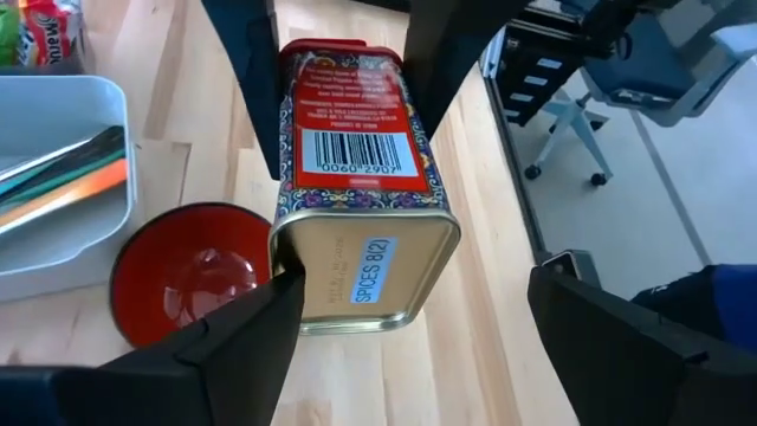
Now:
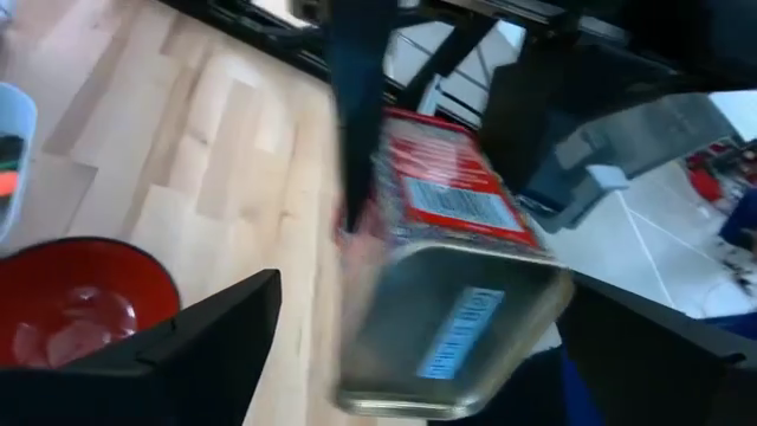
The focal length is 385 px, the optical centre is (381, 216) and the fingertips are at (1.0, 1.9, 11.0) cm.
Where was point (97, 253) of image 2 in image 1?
[207, 218]
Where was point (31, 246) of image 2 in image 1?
[151, 220]
